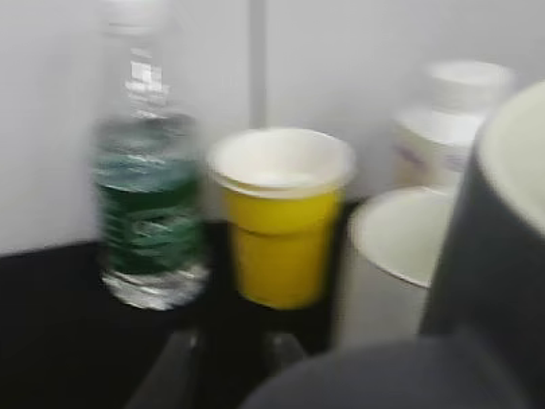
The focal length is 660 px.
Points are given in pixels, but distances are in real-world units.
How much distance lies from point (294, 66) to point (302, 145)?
2.68 inches

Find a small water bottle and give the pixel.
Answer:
(146, 172)

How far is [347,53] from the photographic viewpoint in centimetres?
42.0

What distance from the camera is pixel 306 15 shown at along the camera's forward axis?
1.314ft

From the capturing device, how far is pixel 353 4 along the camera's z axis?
1.334 feet

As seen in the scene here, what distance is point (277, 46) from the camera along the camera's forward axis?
0.404 metres

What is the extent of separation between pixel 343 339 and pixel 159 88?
0.151m

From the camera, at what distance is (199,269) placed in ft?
1.214

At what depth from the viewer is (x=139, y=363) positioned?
0.316 m

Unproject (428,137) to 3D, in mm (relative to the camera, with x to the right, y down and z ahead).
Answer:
(78, -34, 342)

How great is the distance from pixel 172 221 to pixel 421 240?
12.5 centimetres

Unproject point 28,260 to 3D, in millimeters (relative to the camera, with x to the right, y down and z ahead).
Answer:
(-151, 35, 402)

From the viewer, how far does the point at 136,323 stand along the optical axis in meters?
0.344

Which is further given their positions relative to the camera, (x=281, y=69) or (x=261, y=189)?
(x=281, y=69)

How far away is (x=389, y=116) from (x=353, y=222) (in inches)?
2.99

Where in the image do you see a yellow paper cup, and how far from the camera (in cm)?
(281,215), 32.6 cm

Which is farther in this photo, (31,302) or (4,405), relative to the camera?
(31,302)

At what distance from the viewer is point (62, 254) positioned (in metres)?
0.406
